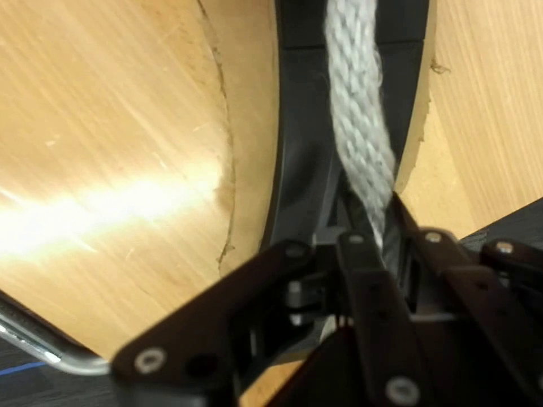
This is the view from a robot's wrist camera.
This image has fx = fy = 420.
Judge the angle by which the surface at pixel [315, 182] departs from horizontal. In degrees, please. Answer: Approx. 3 degrees.
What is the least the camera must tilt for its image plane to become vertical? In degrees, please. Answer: Approx. 57 degrees.
